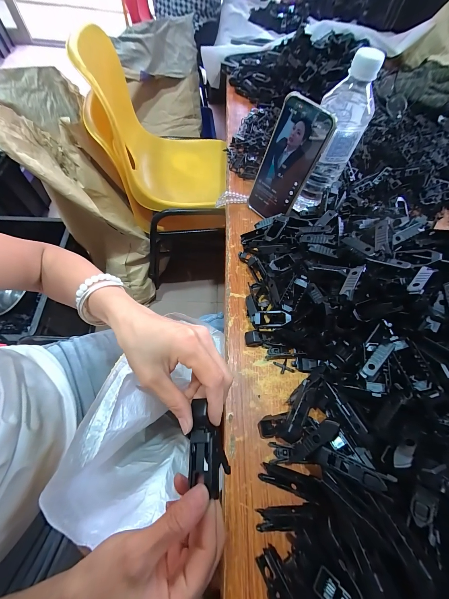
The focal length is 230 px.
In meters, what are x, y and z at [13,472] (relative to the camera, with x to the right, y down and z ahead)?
(-0.207, 0.170, 0.230)

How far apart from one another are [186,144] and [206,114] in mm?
486

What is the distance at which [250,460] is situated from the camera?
0.26 meters

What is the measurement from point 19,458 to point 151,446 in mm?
227

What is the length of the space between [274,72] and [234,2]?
54.7 centimetres

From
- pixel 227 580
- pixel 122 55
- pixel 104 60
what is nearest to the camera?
pixel 227 580

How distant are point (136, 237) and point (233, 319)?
566mm

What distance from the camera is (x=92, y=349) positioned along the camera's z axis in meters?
0.40

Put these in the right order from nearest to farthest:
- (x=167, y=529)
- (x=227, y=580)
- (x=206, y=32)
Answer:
(x=167, y=529)
(x=227, y=580)
(x=206, y=32)

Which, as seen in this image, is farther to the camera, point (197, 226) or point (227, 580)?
point (197, 226)

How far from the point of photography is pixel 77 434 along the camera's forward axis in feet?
0.78

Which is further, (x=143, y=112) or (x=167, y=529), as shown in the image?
(x=143, y=112)

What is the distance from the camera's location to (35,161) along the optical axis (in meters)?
0.52

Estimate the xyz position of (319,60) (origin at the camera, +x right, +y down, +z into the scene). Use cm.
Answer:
(22.4, -56.5, 55.5)

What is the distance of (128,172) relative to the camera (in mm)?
582

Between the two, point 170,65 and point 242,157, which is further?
point 170,65

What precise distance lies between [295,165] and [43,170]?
55.8cm

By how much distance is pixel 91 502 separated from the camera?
10.76 inches

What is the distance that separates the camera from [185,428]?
193mm

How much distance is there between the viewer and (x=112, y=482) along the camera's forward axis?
12.51 inches

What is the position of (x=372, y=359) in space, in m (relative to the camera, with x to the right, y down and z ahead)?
(0.147, 0.060, 0.233)

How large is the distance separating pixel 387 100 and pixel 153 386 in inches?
30.97

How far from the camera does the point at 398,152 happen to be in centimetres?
43.3
